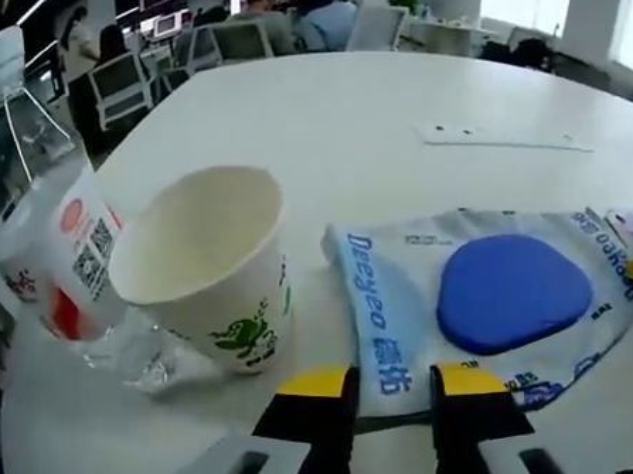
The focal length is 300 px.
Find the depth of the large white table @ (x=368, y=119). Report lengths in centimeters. 34.8 cm.
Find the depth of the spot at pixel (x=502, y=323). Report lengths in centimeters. 12.9 cm.
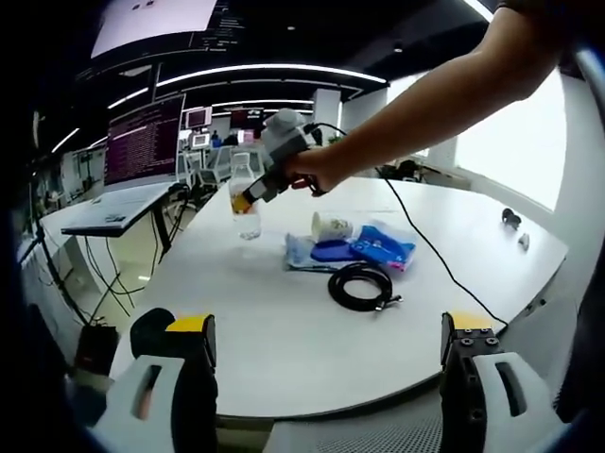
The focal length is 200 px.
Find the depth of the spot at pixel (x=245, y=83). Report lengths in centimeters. 413.4 cm.
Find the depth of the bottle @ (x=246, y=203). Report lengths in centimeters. 33.6 cm.
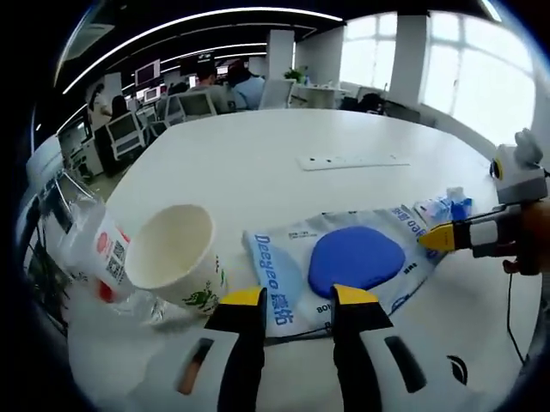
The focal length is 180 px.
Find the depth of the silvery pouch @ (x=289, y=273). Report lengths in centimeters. 16.1 cm.
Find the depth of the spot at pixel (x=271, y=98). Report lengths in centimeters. 158.5 cm.
